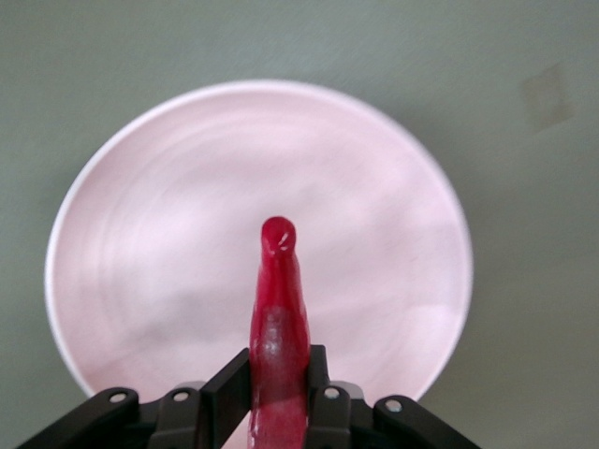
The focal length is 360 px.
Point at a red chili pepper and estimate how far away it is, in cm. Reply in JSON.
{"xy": [280, 323], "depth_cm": 13.4}
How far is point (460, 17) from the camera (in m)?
0.170
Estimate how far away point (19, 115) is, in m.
0.163
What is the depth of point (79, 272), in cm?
16.7
